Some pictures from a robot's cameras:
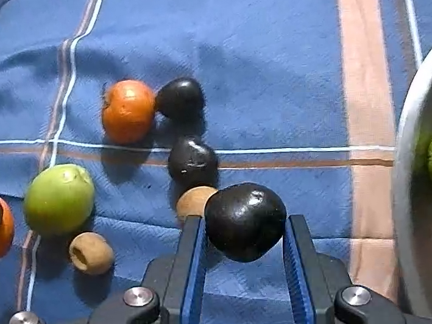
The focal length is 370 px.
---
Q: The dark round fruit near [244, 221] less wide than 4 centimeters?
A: Yes.
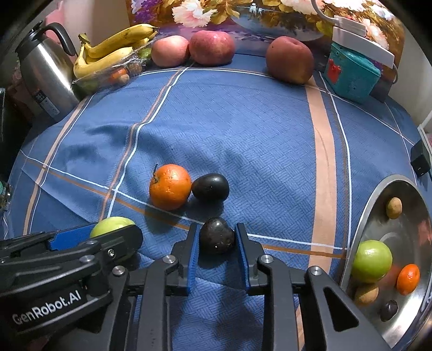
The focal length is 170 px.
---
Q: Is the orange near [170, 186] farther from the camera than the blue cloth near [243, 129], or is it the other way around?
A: The blue cloth.
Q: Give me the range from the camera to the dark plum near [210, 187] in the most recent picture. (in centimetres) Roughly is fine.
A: About 12 centimeters.
